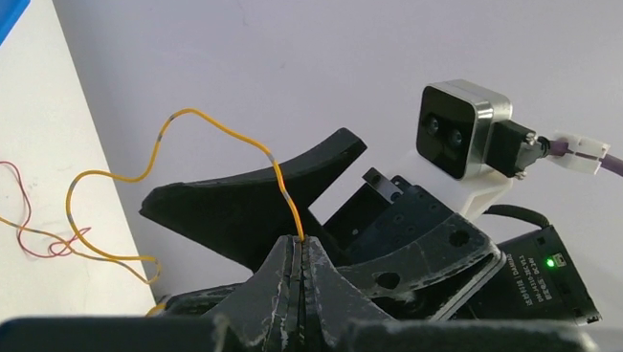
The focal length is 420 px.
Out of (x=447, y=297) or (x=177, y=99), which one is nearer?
(x=447, y=297)

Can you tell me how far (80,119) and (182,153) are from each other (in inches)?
6.64

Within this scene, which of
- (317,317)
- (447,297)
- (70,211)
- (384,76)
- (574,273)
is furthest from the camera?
(384,76)

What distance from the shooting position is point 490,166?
0.677 feet

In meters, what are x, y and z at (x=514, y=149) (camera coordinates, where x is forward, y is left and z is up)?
(0.197, -0.096, 0.012)

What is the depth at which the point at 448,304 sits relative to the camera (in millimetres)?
164

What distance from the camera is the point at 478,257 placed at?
16.1cm

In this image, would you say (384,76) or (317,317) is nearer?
(317,317)

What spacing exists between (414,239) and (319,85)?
0.553 meters

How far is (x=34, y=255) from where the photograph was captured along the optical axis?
0.499 meters

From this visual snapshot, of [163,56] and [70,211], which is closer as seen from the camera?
[70,211]

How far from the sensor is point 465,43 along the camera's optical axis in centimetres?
68.8

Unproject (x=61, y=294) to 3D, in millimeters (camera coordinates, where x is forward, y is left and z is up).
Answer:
(525, 325, -153)

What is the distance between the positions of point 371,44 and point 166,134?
388 millimetres

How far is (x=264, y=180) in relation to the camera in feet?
0.721

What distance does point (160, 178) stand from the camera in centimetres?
74.5

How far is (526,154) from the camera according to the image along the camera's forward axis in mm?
201

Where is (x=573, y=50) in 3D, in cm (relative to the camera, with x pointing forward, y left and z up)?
(67.6, -42.2, 20.2)

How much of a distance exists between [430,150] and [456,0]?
1.814 feet

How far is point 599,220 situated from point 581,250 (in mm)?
58

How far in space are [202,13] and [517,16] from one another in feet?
1.704

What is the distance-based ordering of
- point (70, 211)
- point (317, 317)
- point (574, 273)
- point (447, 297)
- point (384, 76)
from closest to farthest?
point (317, 317), point (447, 297), point (574, 273), point (70, 211), point (384, 76)

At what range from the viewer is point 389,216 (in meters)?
0.208
